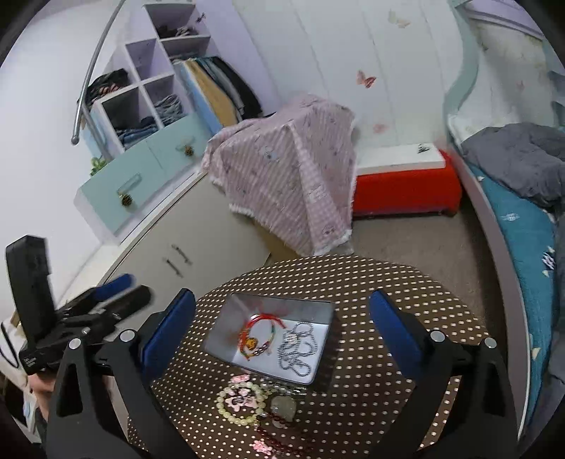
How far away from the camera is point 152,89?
826 millimetres

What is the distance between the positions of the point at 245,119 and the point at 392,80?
969 millimetres

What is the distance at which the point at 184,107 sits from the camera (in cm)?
98.3

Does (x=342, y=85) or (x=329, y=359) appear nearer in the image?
(x=329, y=359)

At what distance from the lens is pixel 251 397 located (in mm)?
210

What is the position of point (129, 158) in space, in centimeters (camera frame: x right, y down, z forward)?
(-63.1, -30.0, 71.1)

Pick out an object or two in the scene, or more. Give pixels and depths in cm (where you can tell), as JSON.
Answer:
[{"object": "red bench", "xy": [403, 184], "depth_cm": 109.6}, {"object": "grey pendant", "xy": [284, 406], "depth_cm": 19.1}, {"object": "grey metal tray", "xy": [320, 313], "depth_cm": 24.0}, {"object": "silver chain", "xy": [297, 348]}, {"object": "red string bracelet", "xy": [260, 330]}, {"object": "bed", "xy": [523, 212]}]

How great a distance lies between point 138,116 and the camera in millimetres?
817

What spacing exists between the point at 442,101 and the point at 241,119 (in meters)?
1.296

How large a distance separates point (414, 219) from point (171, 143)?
146.6 cm

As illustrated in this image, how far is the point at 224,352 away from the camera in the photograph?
0.825 feet

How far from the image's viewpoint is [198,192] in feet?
3.073

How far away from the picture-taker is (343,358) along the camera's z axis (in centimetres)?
22.0

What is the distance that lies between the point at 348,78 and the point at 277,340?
4.747ft

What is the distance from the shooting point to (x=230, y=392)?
0.219 m

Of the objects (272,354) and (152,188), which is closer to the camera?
(272,354)

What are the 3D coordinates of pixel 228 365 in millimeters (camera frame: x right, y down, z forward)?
(-77, 194, 265)

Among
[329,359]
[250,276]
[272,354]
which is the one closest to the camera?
[329,359]
